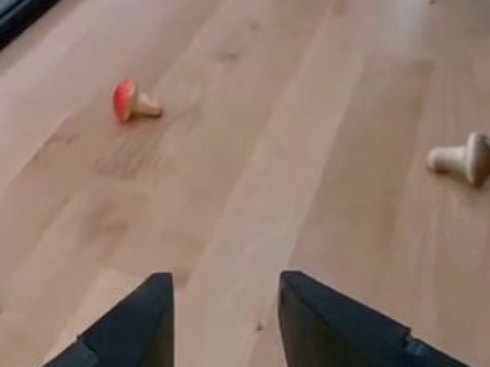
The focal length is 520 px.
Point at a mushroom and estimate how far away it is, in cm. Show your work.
Position in the image: (471, 160)
Opposite edges: (458, 171), (472, 132)
Size in the image = √((472 - 458)² + (171 - 132)²) = 41 px
True size ≈ 2.3 cm
Distance from the camera = focal length × true size / size in the image = 520 × 2.3 / 41 = 29.2 cm
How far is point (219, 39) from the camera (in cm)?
43.6
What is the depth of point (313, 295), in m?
0.09
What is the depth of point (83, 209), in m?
0.32
